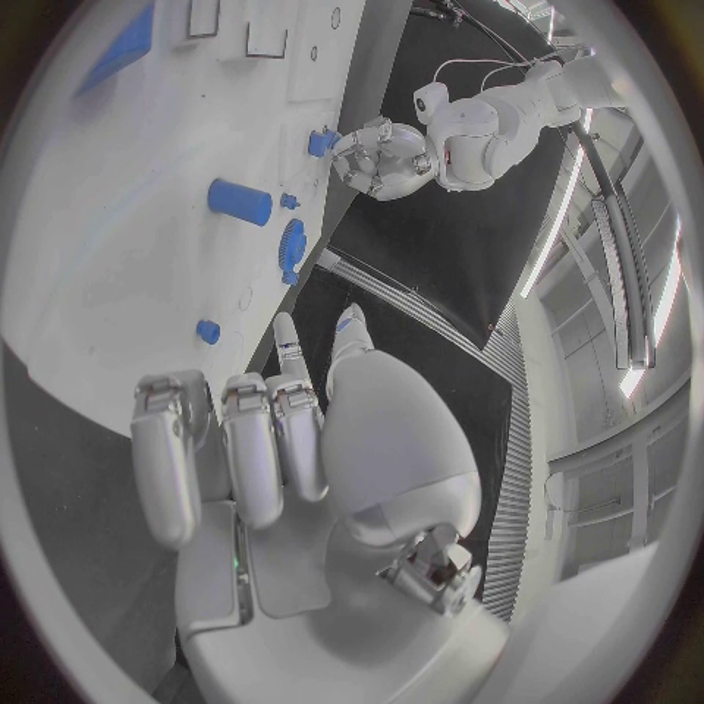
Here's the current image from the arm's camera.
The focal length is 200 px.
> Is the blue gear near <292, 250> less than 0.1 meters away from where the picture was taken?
no
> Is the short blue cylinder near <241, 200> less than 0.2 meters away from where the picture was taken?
yes
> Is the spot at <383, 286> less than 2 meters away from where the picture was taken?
yes
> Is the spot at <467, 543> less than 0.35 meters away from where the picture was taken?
no
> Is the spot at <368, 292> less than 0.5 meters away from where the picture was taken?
no
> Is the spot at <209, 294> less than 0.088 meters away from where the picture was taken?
no
